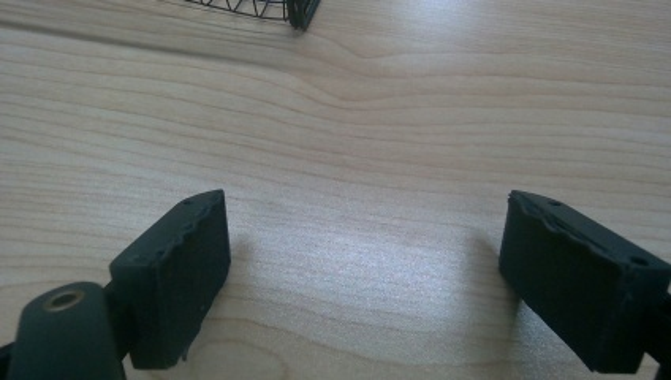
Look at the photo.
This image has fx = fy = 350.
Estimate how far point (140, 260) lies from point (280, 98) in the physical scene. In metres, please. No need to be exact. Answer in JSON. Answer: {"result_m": 0.09}
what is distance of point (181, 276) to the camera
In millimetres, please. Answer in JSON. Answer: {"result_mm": 68}
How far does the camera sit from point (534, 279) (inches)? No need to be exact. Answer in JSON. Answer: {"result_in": 3}
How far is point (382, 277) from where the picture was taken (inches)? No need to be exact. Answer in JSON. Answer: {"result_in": 4}
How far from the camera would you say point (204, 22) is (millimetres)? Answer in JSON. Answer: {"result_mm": 157}
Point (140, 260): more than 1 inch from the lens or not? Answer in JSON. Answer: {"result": true}
